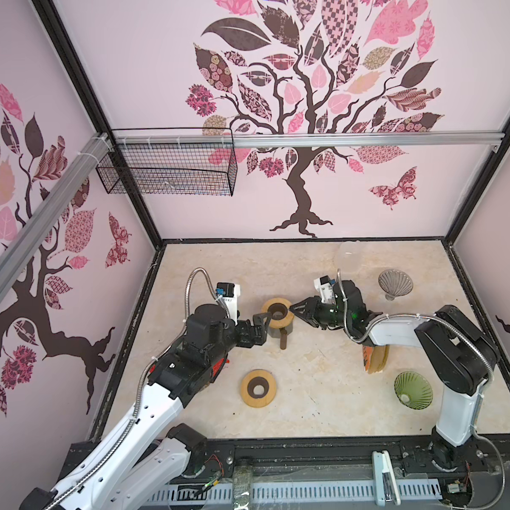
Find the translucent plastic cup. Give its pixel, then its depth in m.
(349, 255), 1.153 m
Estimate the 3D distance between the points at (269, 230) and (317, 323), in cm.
52.5
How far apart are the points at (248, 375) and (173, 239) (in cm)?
67.8
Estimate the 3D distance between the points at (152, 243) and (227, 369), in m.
0.623
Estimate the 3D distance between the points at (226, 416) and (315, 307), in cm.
37.8
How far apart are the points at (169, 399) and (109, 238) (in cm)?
67.7
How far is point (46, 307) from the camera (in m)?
0.705
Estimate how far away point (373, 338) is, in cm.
70.4
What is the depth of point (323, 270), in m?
1.143
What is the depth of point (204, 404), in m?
0.844
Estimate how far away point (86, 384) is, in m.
0.840
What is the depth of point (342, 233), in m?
1.244
